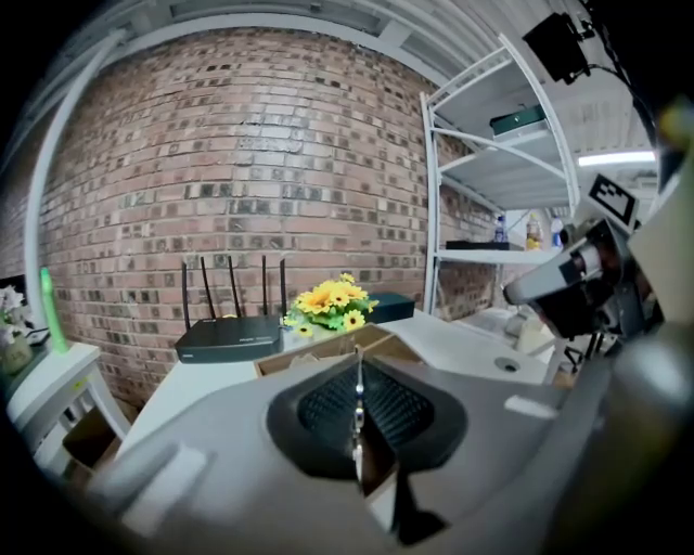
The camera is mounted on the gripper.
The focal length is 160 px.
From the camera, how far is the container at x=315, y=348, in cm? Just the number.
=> 20.2
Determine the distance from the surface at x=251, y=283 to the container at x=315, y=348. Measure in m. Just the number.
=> 0.422
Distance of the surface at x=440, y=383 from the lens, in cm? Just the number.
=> 6.1
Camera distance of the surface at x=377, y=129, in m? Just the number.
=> 0.587
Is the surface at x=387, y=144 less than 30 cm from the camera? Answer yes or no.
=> no
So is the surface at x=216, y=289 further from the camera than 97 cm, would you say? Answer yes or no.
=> no
